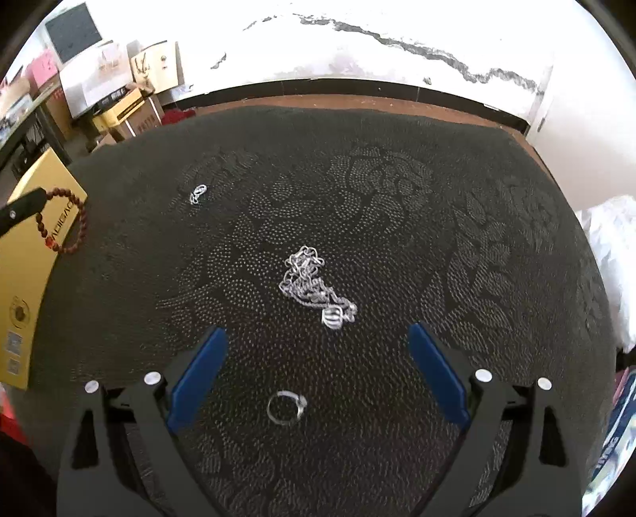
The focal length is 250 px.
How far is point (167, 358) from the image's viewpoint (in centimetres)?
12.7

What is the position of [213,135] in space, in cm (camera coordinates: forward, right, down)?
(24.7, -12.8, -15.2)

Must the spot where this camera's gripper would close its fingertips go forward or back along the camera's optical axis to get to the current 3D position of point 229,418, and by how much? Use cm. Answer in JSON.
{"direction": "back", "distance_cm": 1.9}

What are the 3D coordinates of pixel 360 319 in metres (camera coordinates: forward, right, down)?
(0.136, 0.024, 0.034)

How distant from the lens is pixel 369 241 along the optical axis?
161mm

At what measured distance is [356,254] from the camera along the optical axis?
0.513ft

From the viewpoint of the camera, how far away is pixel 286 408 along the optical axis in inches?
4.47

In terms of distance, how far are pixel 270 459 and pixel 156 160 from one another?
1.068ft

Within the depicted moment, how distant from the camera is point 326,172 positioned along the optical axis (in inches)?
7.72

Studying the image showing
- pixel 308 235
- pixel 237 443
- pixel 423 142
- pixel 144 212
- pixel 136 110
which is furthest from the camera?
pixel 136 110

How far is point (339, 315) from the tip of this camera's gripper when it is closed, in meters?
0.014

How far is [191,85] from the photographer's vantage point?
111.4 centimetres

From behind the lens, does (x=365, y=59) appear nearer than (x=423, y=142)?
No

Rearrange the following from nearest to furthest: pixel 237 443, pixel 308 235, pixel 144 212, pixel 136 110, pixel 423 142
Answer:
pixel 237 443 → pixel 308 235 → pixel 144 212 → pixel 423 142 → pixel 136 110

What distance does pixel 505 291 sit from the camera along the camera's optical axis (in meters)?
0.135

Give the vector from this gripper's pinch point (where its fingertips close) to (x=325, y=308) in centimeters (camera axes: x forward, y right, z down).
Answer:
(1.1, 0.2, -0.9)

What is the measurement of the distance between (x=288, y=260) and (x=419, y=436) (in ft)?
0.442

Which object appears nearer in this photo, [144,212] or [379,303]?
[379,303]

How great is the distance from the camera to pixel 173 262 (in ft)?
0.533

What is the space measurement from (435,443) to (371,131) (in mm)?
272

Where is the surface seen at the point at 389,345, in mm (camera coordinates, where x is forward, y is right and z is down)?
(127, 39, 48)

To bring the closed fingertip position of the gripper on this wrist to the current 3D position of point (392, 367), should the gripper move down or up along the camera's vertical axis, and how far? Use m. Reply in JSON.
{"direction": "down", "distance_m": 0.022}

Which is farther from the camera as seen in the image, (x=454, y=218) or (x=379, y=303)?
(x=454, y=218)

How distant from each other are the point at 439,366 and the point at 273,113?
30.3cm

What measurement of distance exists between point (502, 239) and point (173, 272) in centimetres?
25.7

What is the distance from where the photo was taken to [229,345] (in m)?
0.132

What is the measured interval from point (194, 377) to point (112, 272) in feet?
0.548
